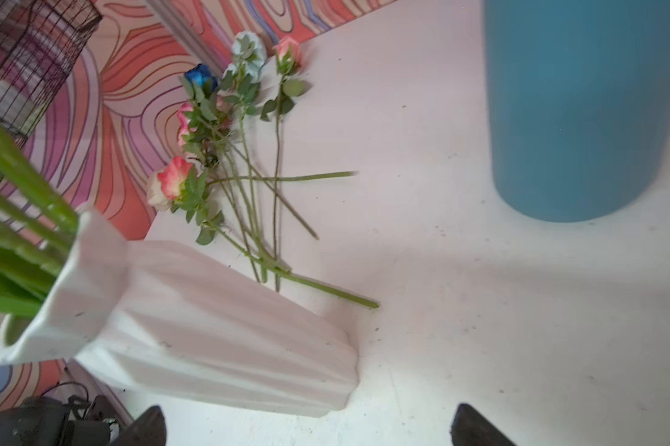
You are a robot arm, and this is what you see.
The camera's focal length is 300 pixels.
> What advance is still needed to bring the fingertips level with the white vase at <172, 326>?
5.5 cm
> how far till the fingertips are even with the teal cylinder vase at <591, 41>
9.4 cm
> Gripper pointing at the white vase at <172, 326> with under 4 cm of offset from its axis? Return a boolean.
false
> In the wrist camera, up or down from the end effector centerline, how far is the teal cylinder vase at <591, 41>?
10.4 cm up
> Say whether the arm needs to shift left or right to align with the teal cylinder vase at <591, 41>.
right
